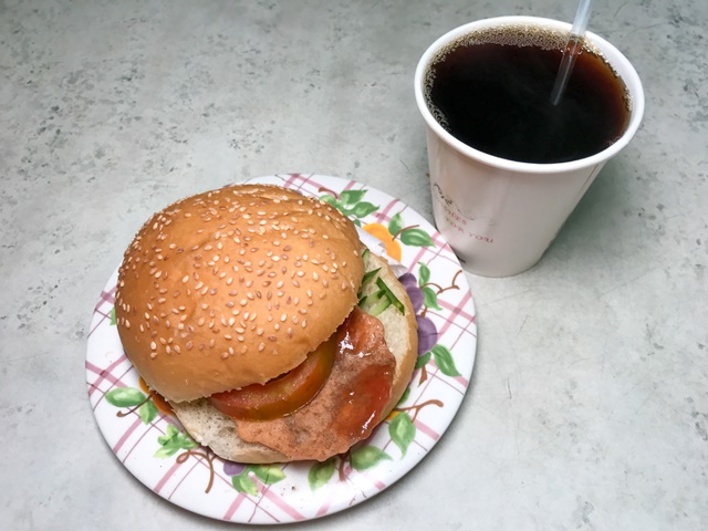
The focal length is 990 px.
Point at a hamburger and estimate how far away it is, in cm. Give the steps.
Position in the image: (266, 324)
Endpoints: (135, 238), (392, 406)
Apparent span = √((392 − 135)² + (406 − 238)²) = 307 px
Physical span ≈ 12.5 cm
Distance = focal length × physical span ÷ apparent span = 990 × 12.5 ÷ 307 = 40.3 cm
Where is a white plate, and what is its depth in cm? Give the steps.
Position in the image: (302, 479)
Endpoints: (136, 476), (471, 300)
Apparent span = √((471 − 136)² + (476 − 300)²) = 378 px
Physical span ≈ 16.2 cm
Distance = focal length × physical span ÷ apparent span = 990 × 16.2 ÷ 378 = 42.4 cm
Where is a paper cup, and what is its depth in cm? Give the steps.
Position in the image: (510, 189)
Endpoints: (466, 267), (587, 32)
Apparent span = √((587 − 466)² + (267 − 32)²) = 264 px
Physical span ≈ 11.6 cm
Distance = focal length × physical span ÷ apparent span = 990 × 11.6 ÷ 264 = 43.5 cm
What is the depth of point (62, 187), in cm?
54.6
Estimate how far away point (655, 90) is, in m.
0.572
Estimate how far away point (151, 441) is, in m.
0.423
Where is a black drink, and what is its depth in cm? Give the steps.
Position in the image: (520, 97)
Endpoints: (427, 75), (628, 117)
Apparent span = √((628 − 427)² + (117 − 75)²) = 205 px
Physical span ≈ 8.9 cm
Distance = focal length × physical span ÷ apparent span = 990 × 8.9 ÷ 205 = 43.0 cm
